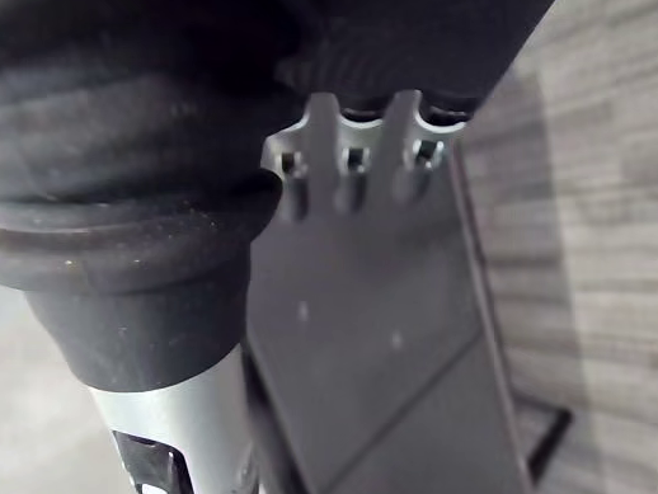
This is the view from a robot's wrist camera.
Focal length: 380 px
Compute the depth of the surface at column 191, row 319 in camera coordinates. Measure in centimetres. ~6.1 cm
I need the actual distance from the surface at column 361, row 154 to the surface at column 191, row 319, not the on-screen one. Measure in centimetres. ~12.1 cm
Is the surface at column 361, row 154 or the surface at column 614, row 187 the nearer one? The surface at column 361, row 154
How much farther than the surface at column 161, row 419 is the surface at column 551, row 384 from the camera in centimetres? ~73.6 cm
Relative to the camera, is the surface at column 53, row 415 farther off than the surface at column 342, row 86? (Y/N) Y
